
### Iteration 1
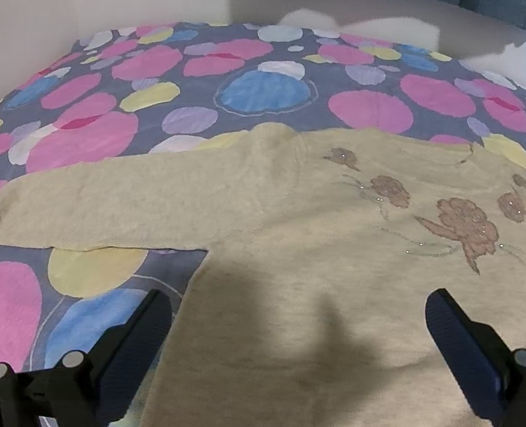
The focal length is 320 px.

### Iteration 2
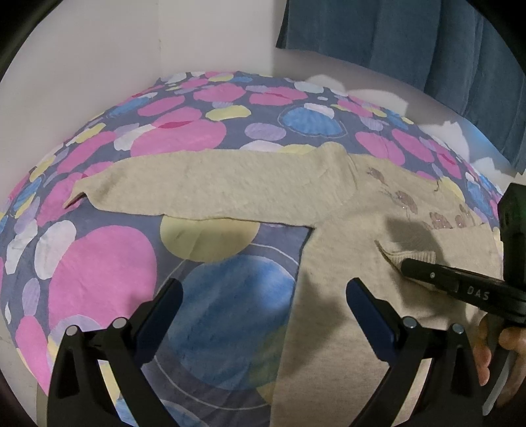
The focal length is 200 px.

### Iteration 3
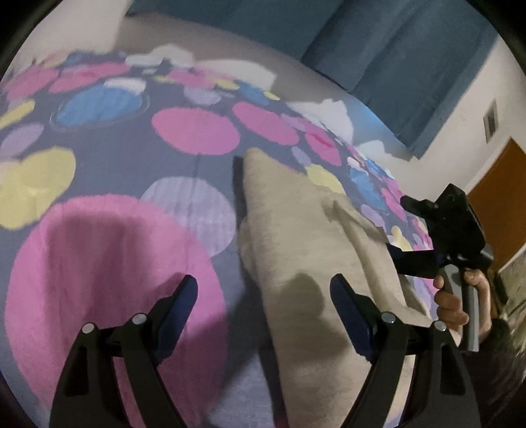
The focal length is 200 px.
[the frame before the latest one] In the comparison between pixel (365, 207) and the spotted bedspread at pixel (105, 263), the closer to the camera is the spotted bedspread at pixel (105, 263).
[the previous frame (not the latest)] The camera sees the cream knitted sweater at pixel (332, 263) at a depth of 174 mm.
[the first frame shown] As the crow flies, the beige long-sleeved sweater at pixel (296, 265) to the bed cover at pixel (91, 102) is 460 mm.
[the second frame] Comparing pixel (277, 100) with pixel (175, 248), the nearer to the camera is pixel (175, 248).
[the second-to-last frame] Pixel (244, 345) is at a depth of 122 mm.
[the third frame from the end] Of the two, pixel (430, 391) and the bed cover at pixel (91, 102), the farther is the bed cover at pixel (91, 102).
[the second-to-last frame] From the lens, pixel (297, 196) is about 230 mm away.
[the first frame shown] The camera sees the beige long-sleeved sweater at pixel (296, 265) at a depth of 234 mm.
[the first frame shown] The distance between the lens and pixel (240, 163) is 326 mm.
